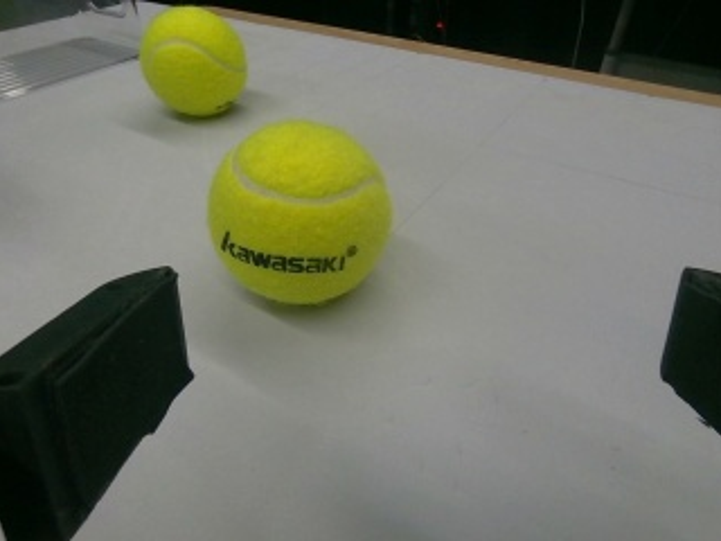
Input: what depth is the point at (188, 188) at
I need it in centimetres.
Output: 26.4 cm
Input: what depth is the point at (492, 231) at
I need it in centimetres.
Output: 23.0 cm
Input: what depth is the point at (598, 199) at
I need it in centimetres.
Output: 25.2 cm
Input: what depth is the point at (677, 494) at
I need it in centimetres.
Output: 13.2 cm
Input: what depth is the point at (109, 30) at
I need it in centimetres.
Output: 48.4 cm
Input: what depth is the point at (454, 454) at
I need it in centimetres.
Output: 14.4 cm
